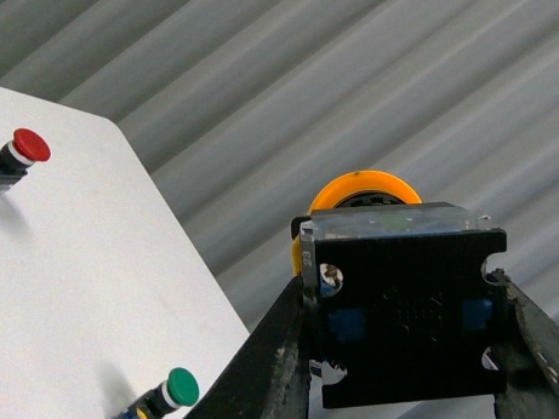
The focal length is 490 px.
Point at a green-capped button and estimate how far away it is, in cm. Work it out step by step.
Position in the image: (183, 385)
Opposite edges: (183, 368), (183, 405)
Span in the image = 405 - 368 = 37 px
True span ~ 3.0 cm
Depth = focal length * true span / span in the image = 490 * 3.0 / 37 = 39.7 cm
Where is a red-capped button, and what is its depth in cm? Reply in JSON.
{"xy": [27, 142], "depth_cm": 41.5}
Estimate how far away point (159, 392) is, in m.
0.399
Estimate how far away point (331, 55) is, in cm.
95.9
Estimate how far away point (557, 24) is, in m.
0.940
